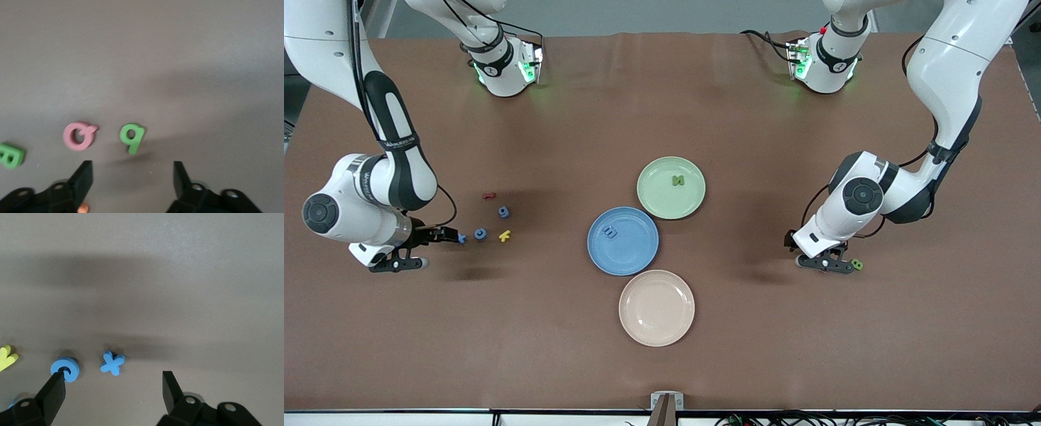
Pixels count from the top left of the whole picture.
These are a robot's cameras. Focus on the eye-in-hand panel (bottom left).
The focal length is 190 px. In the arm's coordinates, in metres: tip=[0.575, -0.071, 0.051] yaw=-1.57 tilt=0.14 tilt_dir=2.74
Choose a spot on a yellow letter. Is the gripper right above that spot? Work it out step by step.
Yellow letter: pixel (3, 358)
Spot straight below the gripper: (118, 348)
Error right in the picture ≈ -0.133 m
Error up in the picture ≈ -0.012 m
Picture right, in the arm's axes = (cos(yaw), sin(yaw)) = (cos(-1.57), sin(-1.57)) = (0.001, -1.000)
Picture up, in the arm's axes = (-sin(yaw), cos(yaw)) = (1.000, 0.001)
Move = error right × picture right + error up × picture up = -0.133 × (0.001, -1.000) + (-0.012) × (1.000, 0.001) = (-0.012, 0.133) m
Goal = tip + move = (0.575, -0.071) + (-0.012, 0.133) = (0.563, 0.062) m
Distance to move = √((-0.012)² + 0.133²) = 0.134 m
Lined up (within 0.02 m)? 0.134 ≥ 0.02, so no
